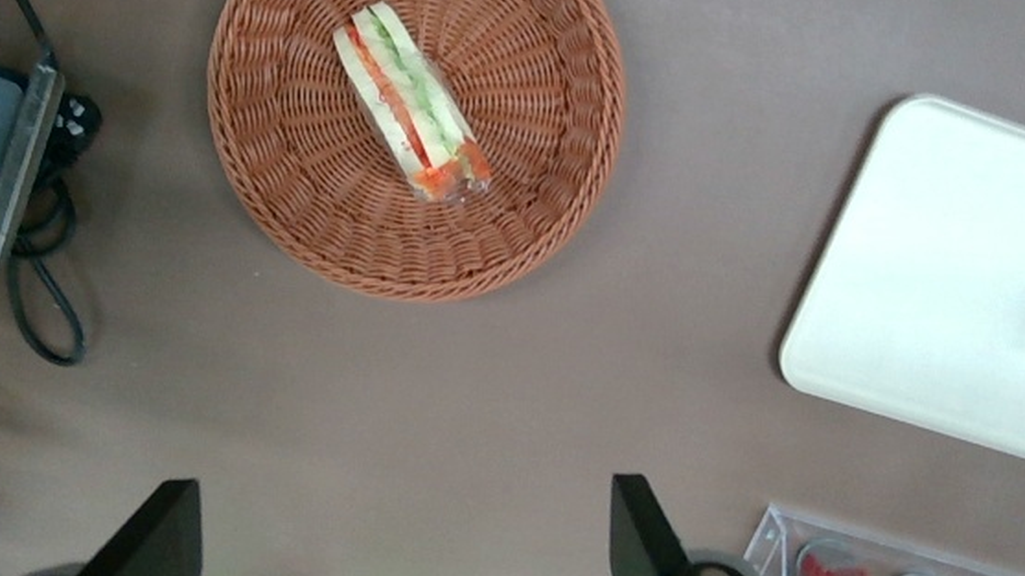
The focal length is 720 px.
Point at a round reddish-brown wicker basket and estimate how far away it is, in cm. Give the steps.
Location: (282, 210)
Opposite edges: (208, 92), (622, 92)
Size in pixels = 622 - 208 = 414 px
True size ≈ 29.1 cm
Depth = focal length · true size / size in pixels = 720 · 29.1 / 414 = 50.6 cm
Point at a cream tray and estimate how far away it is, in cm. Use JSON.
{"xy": [943, 306], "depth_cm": 60.9}
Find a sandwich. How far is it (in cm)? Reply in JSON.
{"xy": [407, 100], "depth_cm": 45.9}
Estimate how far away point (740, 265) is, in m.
0.597
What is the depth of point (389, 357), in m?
0.610
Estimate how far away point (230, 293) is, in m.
0.592
